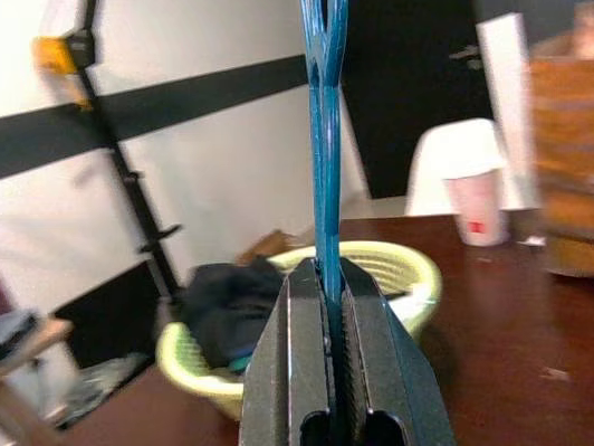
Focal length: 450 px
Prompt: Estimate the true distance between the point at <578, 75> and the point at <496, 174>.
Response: Around 26.6 centimetres

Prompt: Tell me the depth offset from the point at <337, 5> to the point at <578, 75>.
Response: Around 32.0 centimetres

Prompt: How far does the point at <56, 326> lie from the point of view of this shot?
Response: Around 84.7 centimetres

